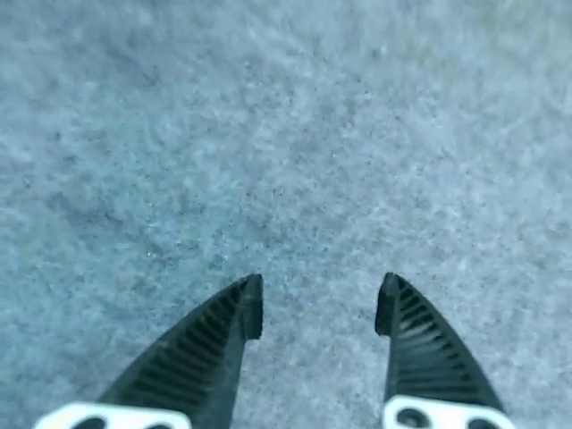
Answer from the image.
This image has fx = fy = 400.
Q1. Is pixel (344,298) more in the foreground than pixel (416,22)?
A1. yep

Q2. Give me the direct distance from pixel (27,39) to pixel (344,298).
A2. I get 15.0 centimetres.

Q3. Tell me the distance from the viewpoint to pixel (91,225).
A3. It's roughly 14.0 centimetres from the lens.

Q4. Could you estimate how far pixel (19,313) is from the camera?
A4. Around 13.3 centimetres.

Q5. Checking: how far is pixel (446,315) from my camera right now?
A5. Pixel (446,315) sits about 15.0 centimetres away.

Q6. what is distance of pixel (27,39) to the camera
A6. That's 14.8 centimetres.

